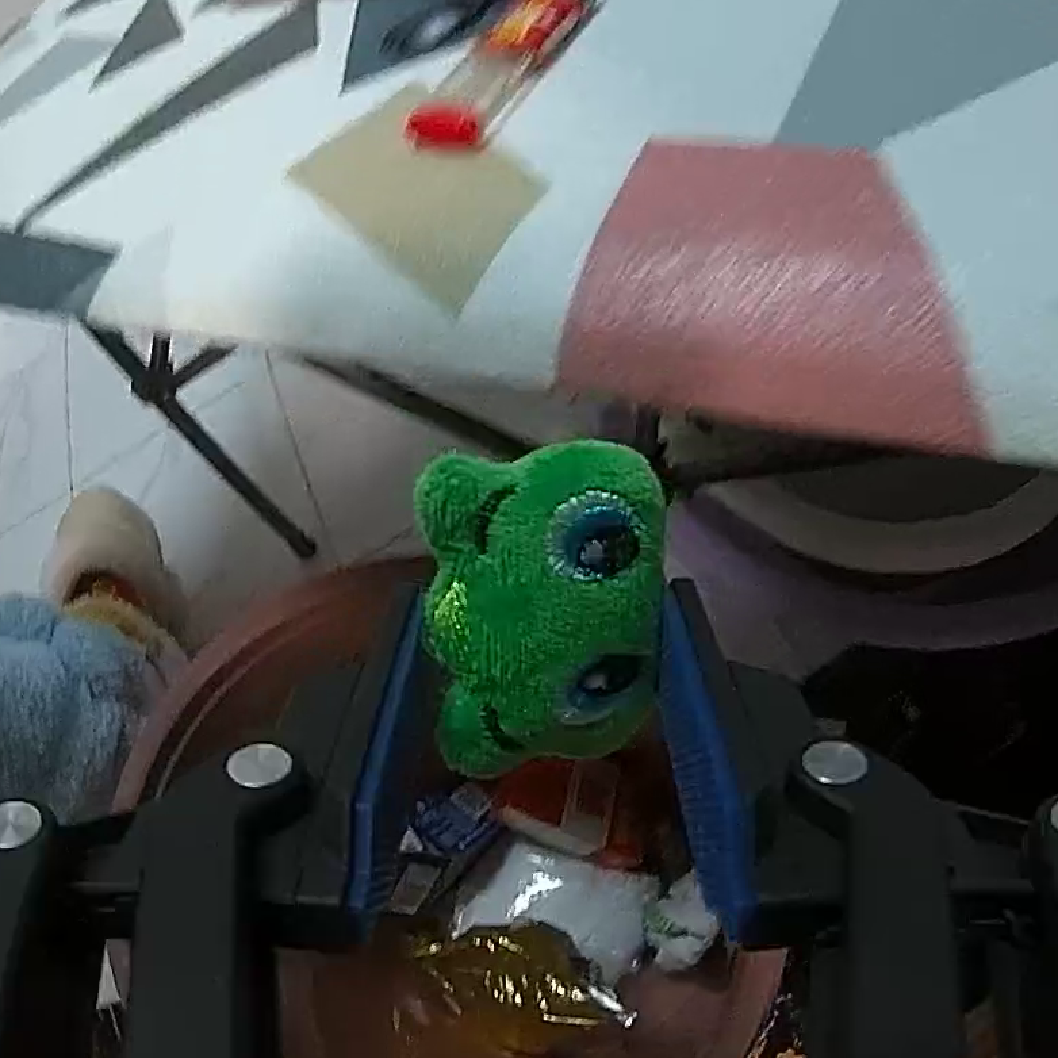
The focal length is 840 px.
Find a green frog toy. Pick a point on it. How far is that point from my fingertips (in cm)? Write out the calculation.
Where the fingertips would meet: at (550, 634), depth ≈ 12.9 cm
Green frog toy: at (545, 597), depth ≈ 10.4 cm
Forward = object depth - fingertip depth = 10.4 - 12.9 = -2.5 cm
Right of the fingertips ≈ -0.1 cm
Down from the fingertips ≈ -1.2 cm
Straight-line distance = sqrt(forward^2 + right^2 + down^2) = sqrt((-2.5)^2 + (-0.1)^2 + (-1.2)^2) = 2.8 cm
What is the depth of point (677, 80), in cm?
20.8
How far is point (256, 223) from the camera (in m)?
0.218
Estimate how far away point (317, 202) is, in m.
0.216
